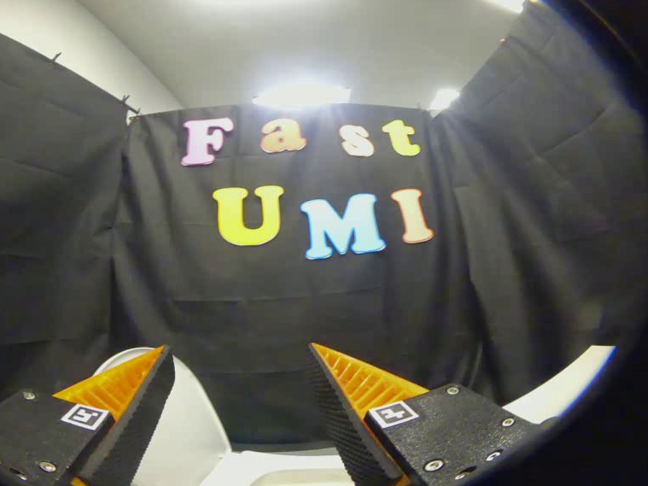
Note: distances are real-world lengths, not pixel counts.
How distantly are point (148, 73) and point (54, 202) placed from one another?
2.444 meters

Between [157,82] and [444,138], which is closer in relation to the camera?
[444,138]

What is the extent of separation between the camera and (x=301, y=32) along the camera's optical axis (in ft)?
6.559

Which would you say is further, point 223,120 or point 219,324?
point 223,120

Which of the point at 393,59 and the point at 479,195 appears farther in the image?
the point at 393,59

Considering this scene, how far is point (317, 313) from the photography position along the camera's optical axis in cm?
119.2

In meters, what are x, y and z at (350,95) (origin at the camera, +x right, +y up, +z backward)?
(0.456, 2.074, -3.065)

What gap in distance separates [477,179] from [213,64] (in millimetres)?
2863

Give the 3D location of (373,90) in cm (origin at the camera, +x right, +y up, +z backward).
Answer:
(74.9, 209.2, -297.2)

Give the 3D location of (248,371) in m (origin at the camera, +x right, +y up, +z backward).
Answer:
(-0.289, -0.643, -1.061)

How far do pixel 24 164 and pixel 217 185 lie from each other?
36.50 inches

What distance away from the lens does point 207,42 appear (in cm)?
193.2

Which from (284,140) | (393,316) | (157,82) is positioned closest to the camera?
(393,316)

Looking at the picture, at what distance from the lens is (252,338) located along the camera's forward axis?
3.636 feet

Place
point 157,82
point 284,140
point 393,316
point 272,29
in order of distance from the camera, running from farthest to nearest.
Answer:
point 157,82, point 272,29, point 284,140, point 393,316

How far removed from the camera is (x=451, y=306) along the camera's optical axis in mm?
1283

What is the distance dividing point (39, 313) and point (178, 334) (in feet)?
1.970

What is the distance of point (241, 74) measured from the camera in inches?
100.65

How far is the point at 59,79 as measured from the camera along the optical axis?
0.633m

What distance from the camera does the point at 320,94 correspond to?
2883 mm

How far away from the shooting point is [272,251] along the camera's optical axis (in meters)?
1.241

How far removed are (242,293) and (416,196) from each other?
103.0cm

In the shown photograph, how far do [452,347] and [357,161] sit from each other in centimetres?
121.3
